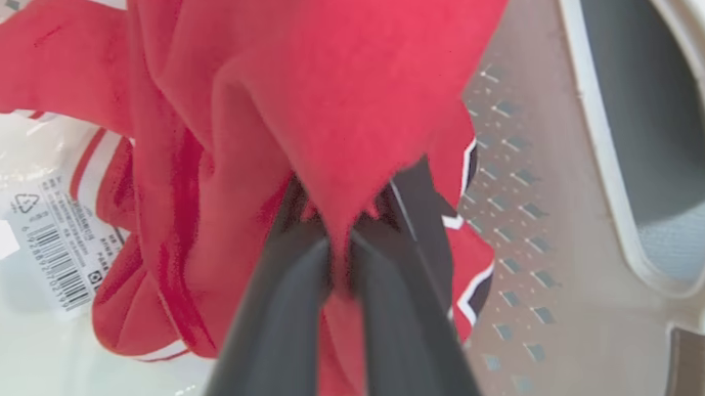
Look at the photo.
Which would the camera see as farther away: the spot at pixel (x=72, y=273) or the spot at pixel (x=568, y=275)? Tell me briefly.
The spot at pixel (x=72, y=273), by depth.
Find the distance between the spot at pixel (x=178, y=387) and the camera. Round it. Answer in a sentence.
I'd say 24 centimetres.
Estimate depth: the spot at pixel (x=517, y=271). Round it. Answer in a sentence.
I'd estimate 18 centimetres.
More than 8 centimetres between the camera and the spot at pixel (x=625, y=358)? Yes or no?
Yes.
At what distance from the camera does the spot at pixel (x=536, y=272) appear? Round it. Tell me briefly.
17 centimetres or so.
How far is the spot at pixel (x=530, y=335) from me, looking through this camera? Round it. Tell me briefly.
18 centimetres.
